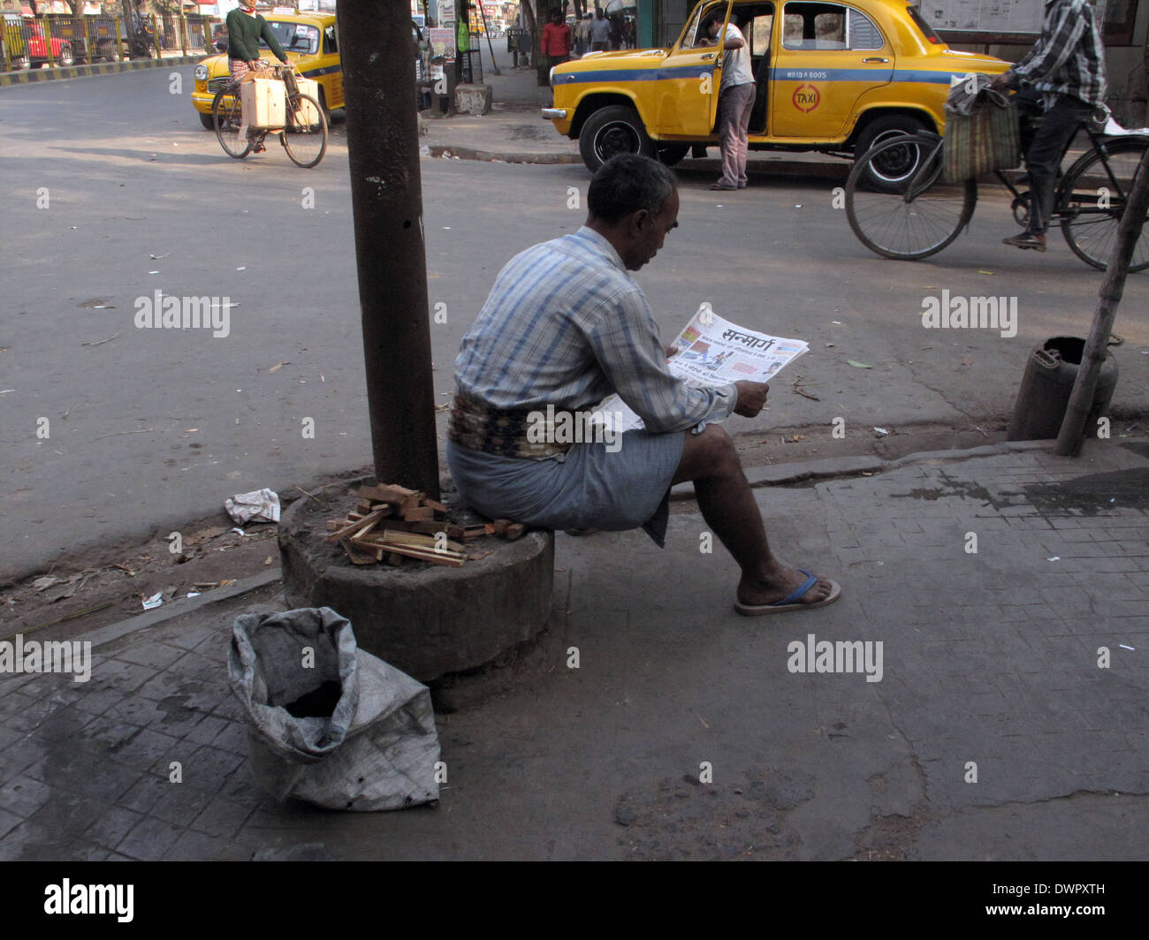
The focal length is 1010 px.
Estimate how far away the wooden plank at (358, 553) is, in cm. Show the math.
Edges: (339, 541), (375, 563)
Real span ≈ 11.7 cm
Span in the image = √((375 − 339)² + (563 − 541)²) = 42 px
Distance from the camera = focal length × real span ÷ span in the image = 1010 × 11.7 ÷ 42 = 281.4 cm
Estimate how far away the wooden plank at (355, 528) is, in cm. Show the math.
Edges: (327, 533), (383, 516)
Real span ≈ 16.0 cm
Span in the image = √((383 − 327)² + (533 − 516)²) = 59 px
Distance from the camera = focal length × real span ÷ span in the image = 1010 × 16.0 ÷ 59 = 273.9 cm
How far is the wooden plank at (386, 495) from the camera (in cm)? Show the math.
Edges: (359, 489), (420, 495)
Real span ≈ 16.8 cm
Span in the image = √((420 − 359)² + (495 − 489)²) = 61 px
Distance from the camera = focal length × real span ÷ span in the image = 1010 × 16.8 ÷ 61 = 278.2 cm
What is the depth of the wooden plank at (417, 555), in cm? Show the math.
Edges: (379, 549), (465, 561)
Real span ≈ 23.8 cm
Span in the image = √((465 − 379)² + (561 − 549)²) = 87 px
Distance from the camera = focal length × real span ÷ span in the image = 1010 × 23.8 ÷ 87 = 276.3 cm
